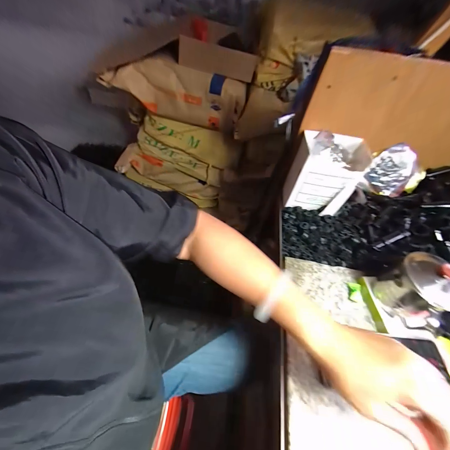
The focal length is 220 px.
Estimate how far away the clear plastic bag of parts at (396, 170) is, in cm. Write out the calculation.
Edges: (359, 186), (417, 158)
Real span ≈ 13.6 cm
Span in pixels = sqrt((417 - 359)^2 + (186 - 158)^2) = 64 px
Depth = focal length * real span / span in pixels = 220 * 13.6 / 64 = 46.8 cm
